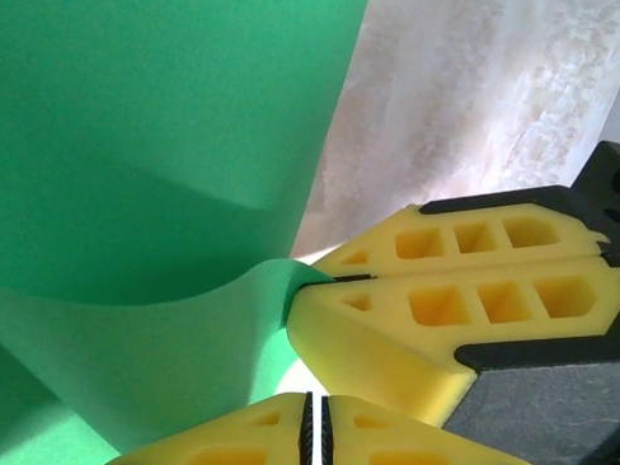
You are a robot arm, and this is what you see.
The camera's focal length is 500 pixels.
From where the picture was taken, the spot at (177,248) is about 9.4cm away.
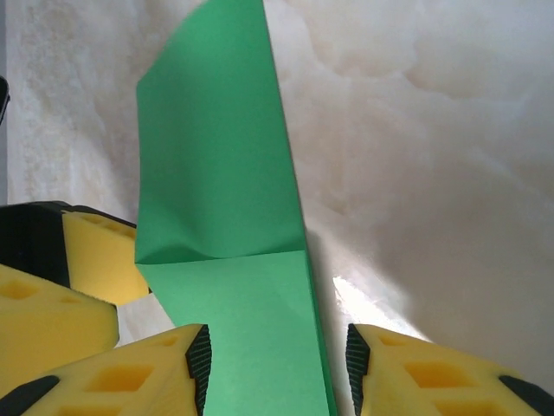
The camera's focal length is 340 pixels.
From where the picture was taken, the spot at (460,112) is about 8.5cm away.
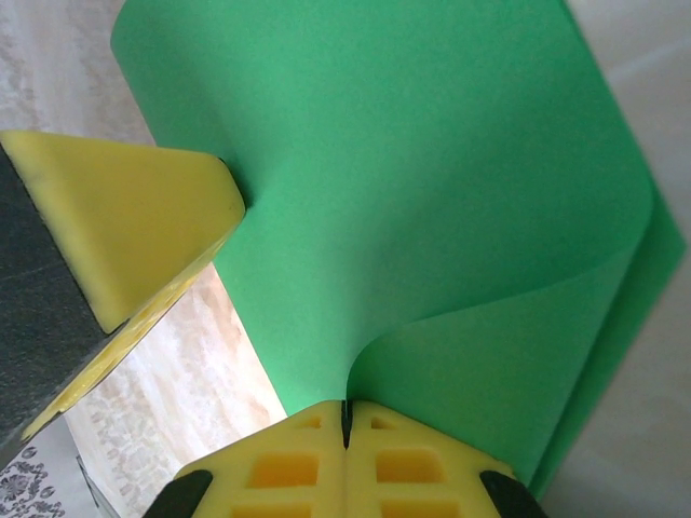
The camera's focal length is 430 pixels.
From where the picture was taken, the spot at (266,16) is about 7.5cm away.
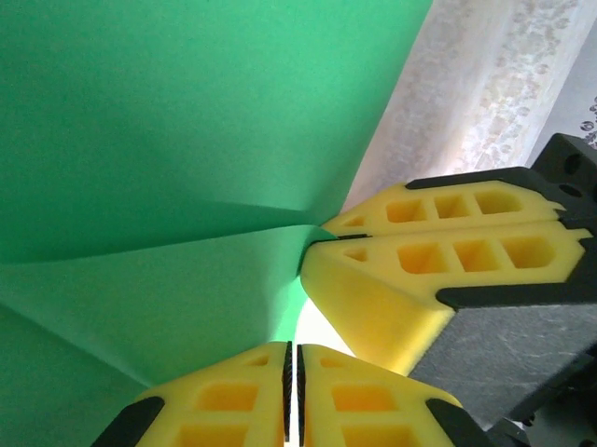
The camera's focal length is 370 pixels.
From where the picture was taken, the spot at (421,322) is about 7.7cm away.
